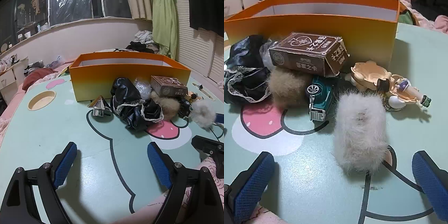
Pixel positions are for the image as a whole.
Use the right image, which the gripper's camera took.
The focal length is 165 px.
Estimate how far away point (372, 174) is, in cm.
10.9
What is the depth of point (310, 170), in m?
0.112
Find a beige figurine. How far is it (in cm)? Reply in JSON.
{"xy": [376, 77], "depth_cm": 14.1}
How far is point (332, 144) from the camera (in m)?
0.127
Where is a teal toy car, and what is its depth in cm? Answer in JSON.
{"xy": [320, 95], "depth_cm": 12.2}
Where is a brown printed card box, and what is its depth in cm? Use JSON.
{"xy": [307, 53], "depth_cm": 12.4}
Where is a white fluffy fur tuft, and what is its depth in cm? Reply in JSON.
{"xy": [360, 132], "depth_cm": 8.9}
